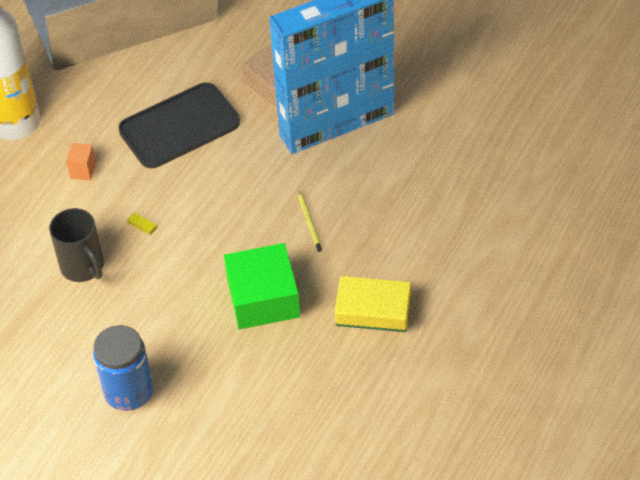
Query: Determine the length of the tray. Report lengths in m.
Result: 0.20
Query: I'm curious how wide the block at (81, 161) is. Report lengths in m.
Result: 0.05
